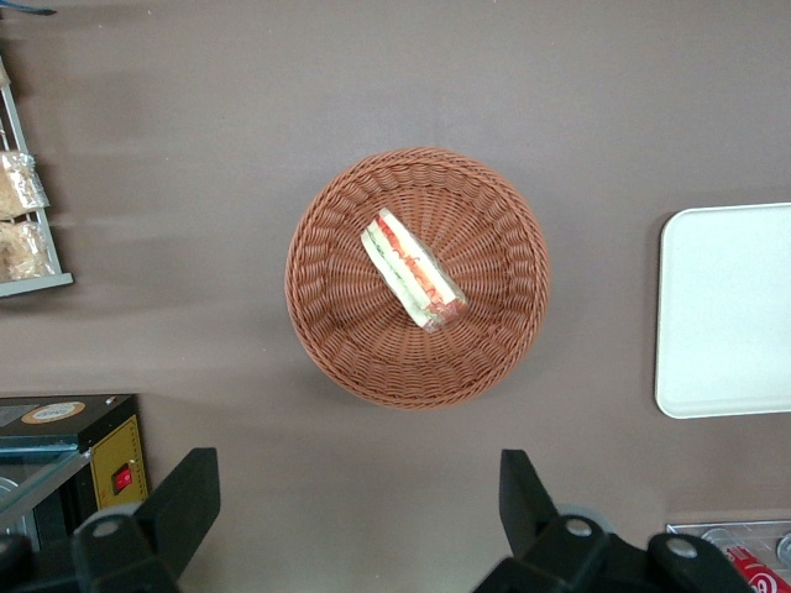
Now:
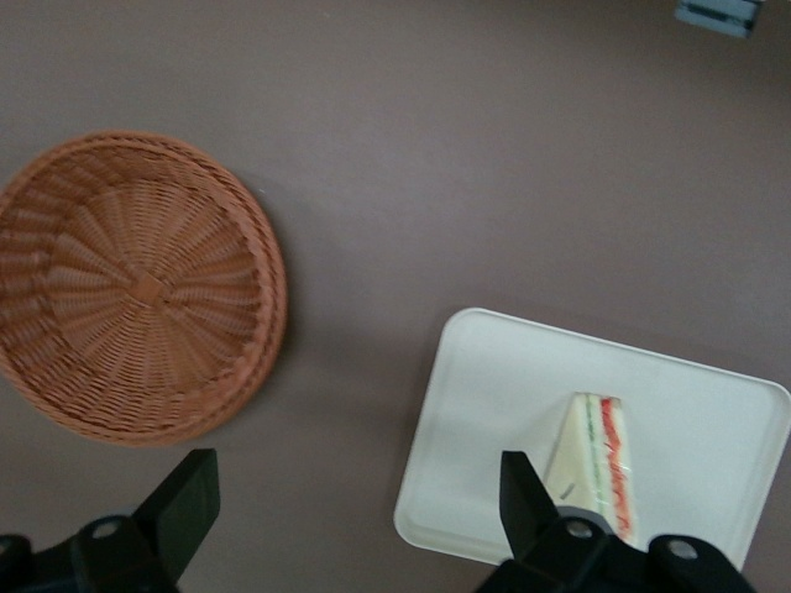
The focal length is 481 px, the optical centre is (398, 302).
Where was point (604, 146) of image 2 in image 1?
[767, 32]
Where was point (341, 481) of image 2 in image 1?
[604, 385]
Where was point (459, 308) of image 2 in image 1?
[671, 213]
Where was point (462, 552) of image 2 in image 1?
[717, 412]
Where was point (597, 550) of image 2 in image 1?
on the gripper
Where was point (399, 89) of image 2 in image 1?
[574, 44]
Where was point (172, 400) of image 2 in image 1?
[458, 362]
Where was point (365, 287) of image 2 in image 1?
[586, 222]
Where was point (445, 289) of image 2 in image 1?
[653, 202]
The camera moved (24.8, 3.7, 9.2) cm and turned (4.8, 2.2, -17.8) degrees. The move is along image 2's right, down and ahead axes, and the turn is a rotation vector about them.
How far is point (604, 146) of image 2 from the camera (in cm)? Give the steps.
Match in image 1: (767, 32)
Lens distortion: small
Corrected for the turn = (767, 32) rotated by (-4.8, -2.2, 17.8) degrees = (782, 202)
Shift in x = 782 - 604 = 178 px
Pixels from centre = 782 - 398 = 384 px
Depth = (focal length * move right - pixels from centre * move ahead) / shift = (481 * 24.8 - 384 * 9.2) / 178 = (11928.8 - 3532.8) / 178 = 8396 / 178 = 47.2 cm
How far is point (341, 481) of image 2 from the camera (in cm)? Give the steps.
Match in image 1: (604, 385)
Lens distortion: small
Corrected for the turn = (604, 385) rotated by (-4.8, -2.2, 17.8) degrees = (546, 482)
Shift in x = 546 - 341 = 205 px
Pixels from centre = 546 - 398 = 148 px
Depth = (focal length * move right - pixels from centre * move ahead) / shift = (481 * 24.8 - 148 * 9.2) / 205 = (11928.8 - 1361.6) / 205 = 10567.2 / 205 = 51.5 cm
